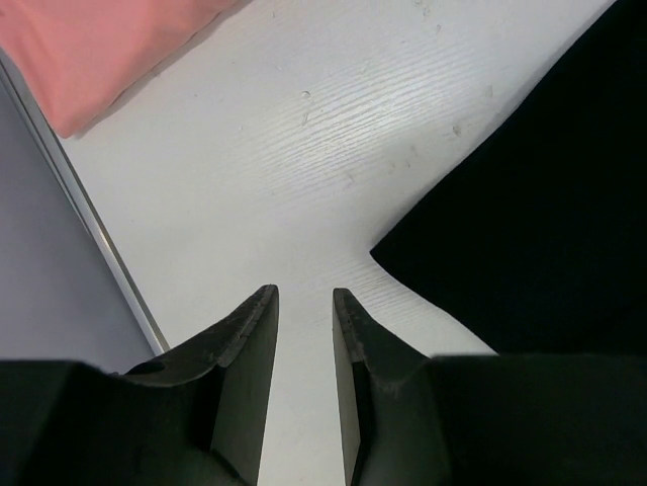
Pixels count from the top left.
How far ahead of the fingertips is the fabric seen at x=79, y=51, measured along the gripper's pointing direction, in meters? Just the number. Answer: 0.178
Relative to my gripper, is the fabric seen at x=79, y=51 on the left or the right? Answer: left
